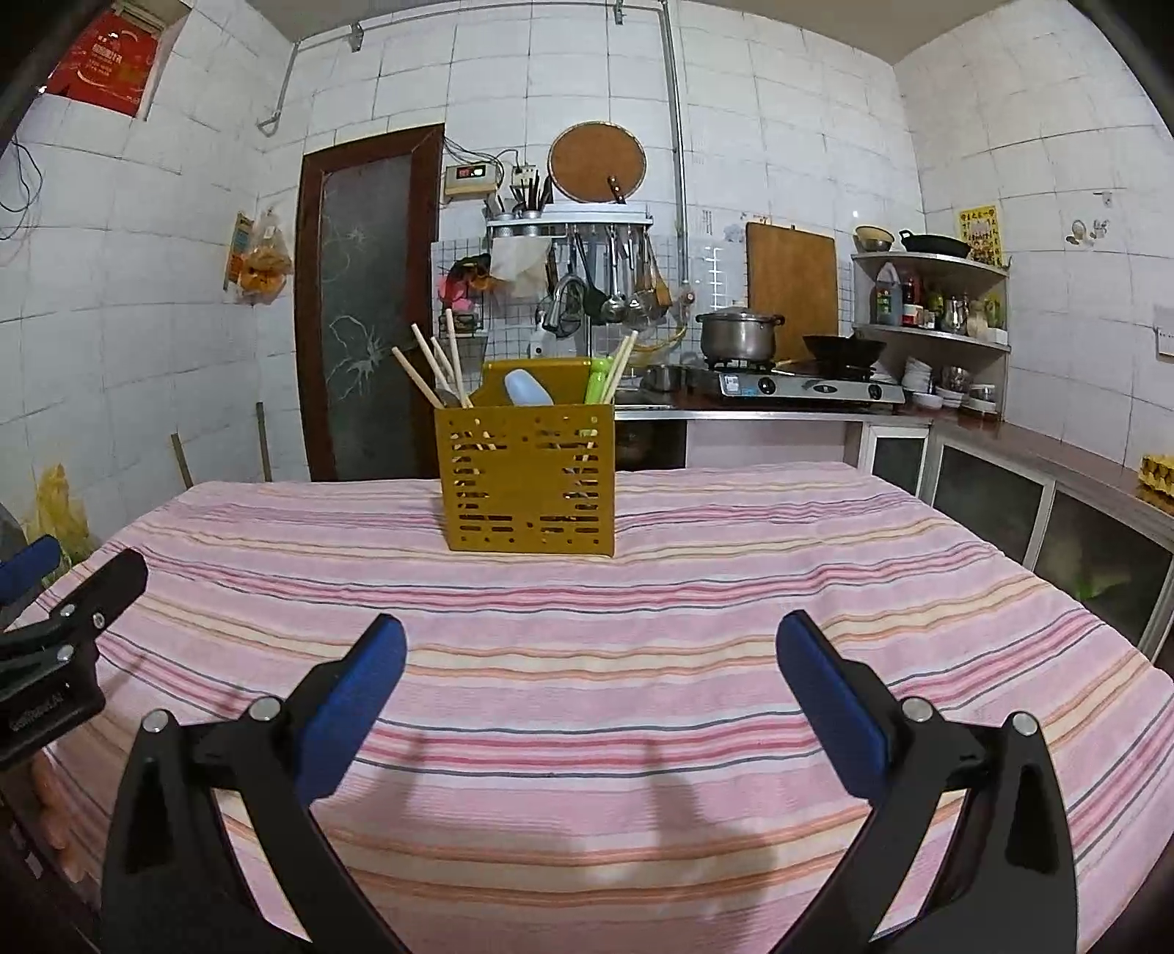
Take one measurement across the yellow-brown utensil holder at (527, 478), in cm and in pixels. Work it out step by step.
Actual span: about 15.1 cm
Edge pixels: (441, 480), (614, 480)
Span in pixels = 614 - 441 = 173 px
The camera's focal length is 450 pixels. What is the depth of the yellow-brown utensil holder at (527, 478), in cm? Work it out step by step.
Depth = focal length * actual span / span in pixels = 450 * 15.1 / 173 = 39.3 cm
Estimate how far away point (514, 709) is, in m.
0.21
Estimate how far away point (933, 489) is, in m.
1.22
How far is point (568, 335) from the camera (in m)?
1.52
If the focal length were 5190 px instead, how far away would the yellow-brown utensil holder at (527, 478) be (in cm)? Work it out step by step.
Depth = focal length * actual span / span in pixels = 5190 * 15.1 / 173 = 453.0 cm
